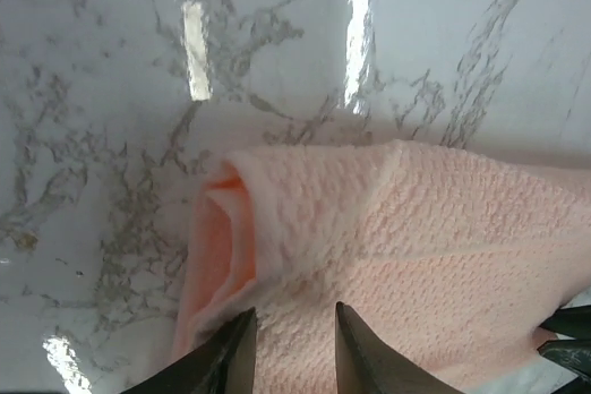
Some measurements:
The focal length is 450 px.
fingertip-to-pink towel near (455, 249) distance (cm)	6.6
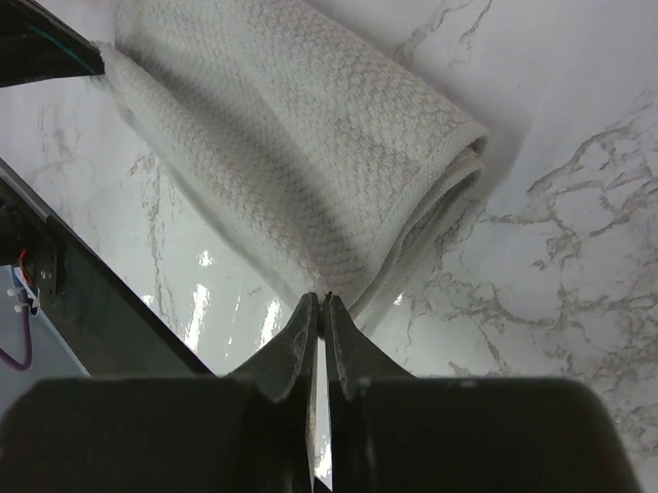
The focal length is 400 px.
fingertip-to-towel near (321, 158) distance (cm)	6.2
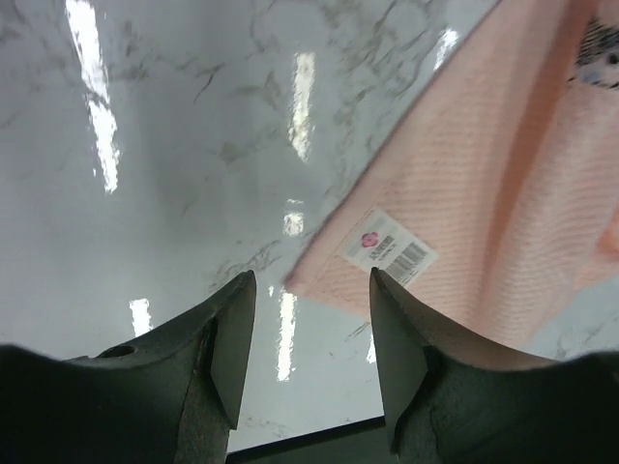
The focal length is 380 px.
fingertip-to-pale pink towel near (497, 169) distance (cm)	11.6
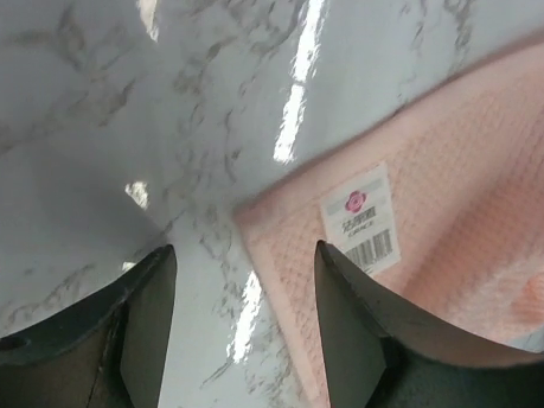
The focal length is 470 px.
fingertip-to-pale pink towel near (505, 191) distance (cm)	13.7
